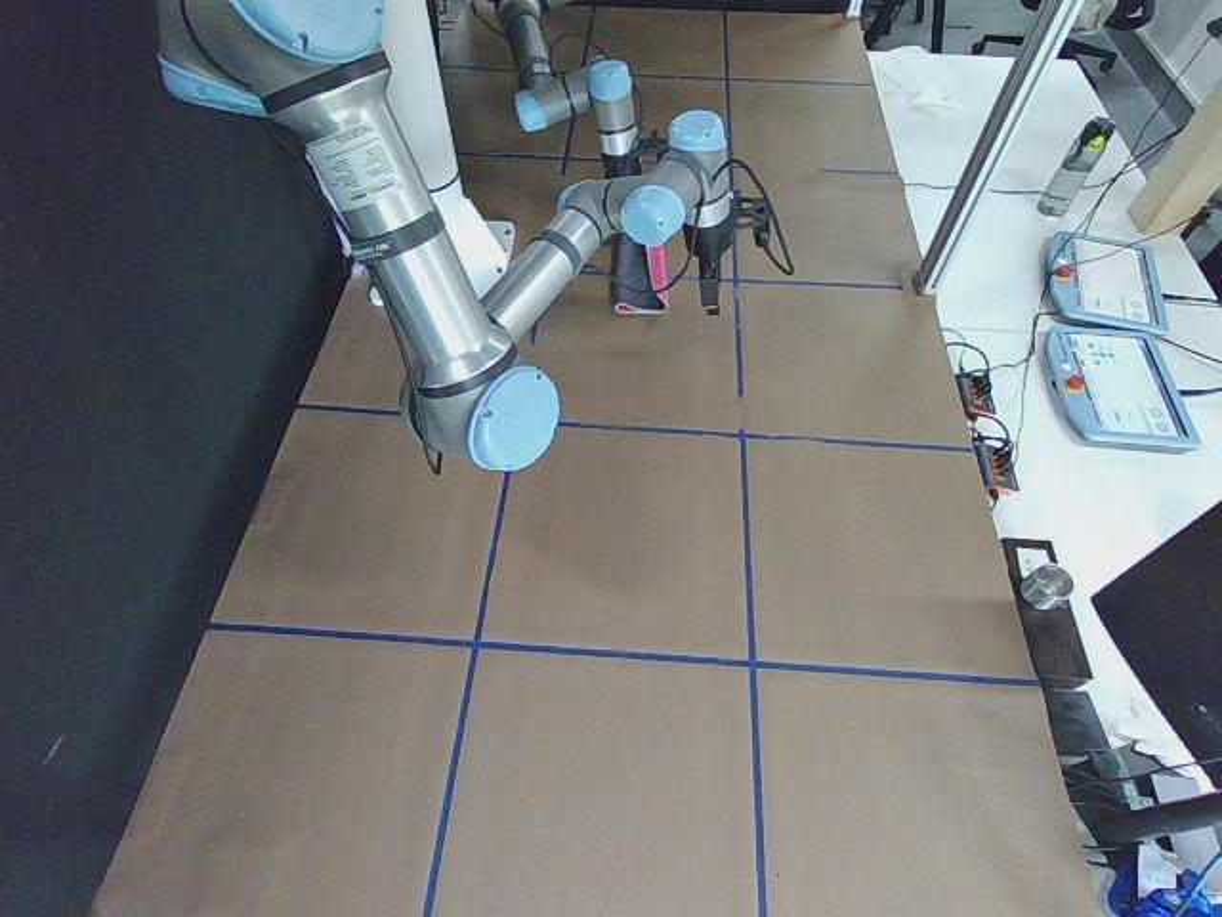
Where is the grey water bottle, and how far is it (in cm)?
(1085, 151), 165.0 cm
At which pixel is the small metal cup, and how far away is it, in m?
(1041, 587), 1.083 m
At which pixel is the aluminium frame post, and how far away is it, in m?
(993, 169), 1.185 m
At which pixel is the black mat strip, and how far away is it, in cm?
(1060, 656), 105.2 cm
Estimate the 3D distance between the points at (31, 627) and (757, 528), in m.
0.96
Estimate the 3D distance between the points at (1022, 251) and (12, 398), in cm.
192.0
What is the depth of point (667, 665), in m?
1.00
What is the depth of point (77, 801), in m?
0.93
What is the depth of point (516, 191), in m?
1.64
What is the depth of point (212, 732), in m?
0.95
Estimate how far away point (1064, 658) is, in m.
1.05
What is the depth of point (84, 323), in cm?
84.5
